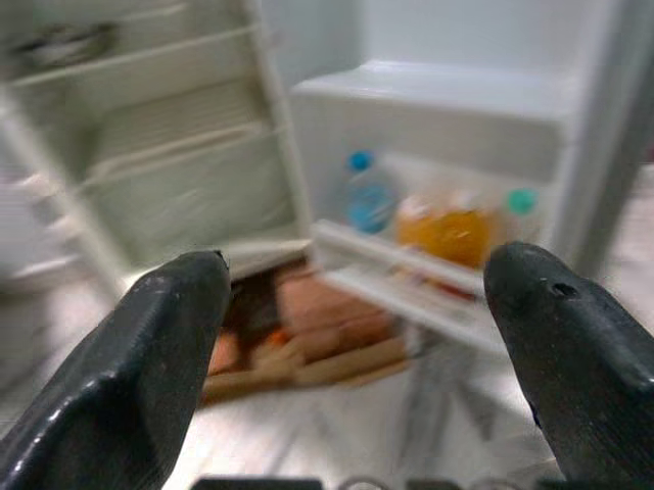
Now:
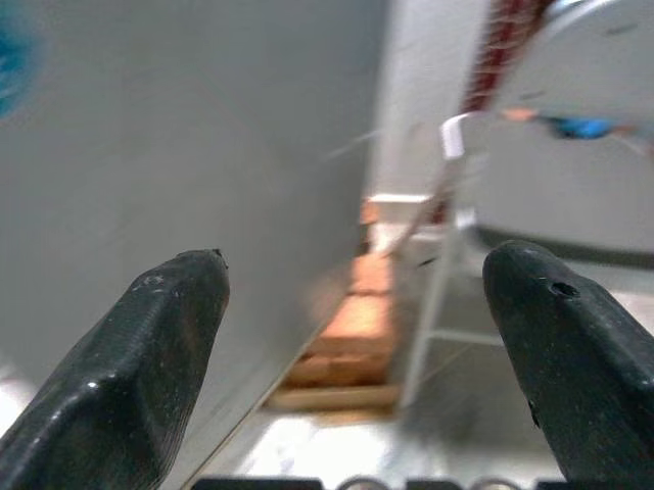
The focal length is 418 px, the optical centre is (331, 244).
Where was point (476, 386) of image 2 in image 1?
hidden
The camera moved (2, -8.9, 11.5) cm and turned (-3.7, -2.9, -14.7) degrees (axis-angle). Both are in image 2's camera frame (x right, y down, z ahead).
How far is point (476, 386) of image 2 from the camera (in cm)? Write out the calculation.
Same point in image 1: hidden, so can't triangulate
Depth by eye: about 85.4 cm
